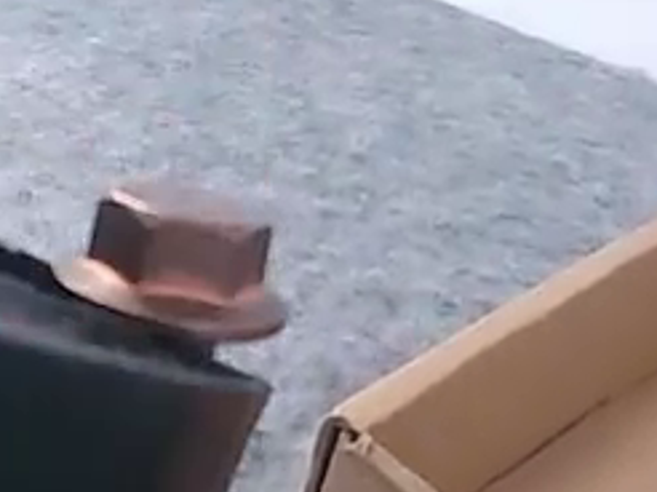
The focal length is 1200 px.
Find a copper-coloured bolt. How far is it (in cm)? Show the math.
Position in the image: (172, 258)
Opposite edges: (93, 228), (270, 288)
Size in the image = √((270 − 93)² + (288 − 228)²) = 187 px
Physical size ≈ 1.6 cm
Depth = focal length × physical size ÷ size in the image = 1200 × 1.6 ÷ 187 = 10.3 cm
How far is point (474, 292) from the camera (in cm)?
29.3
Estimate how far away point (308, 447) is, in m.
0.234
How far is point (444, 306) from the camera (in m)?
0.286
